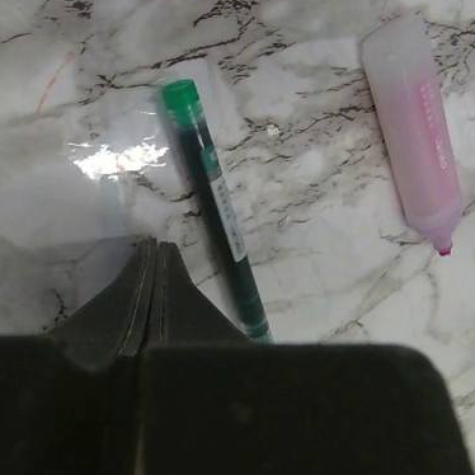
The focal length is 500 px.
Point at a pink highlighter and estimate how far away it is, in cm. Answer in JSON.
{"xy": [398, 55], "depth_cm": 15.7}
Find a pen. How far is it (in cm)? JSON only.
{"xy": [180, 95], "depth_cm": 13.4}
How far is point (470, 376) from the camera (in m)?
0.265
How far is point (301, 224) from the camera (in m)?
0.177
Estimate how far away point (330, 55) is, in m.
0.160
